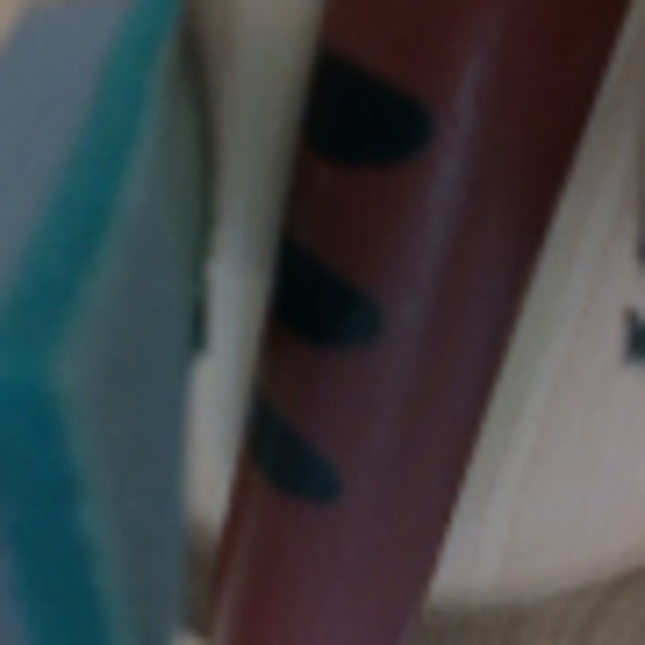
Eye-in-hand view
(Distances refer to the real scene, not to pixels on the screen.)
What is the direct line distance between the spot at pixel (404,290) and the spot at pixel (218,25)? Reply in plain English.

~2.3 cm

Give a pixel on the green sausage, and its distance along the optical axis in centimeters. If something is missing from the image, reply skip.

skip

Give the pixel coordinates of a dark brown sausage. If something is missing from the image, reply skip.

(433,247)

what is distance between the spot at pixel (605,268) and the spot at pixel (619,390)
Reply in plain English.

Estimated: 1.2 cm.

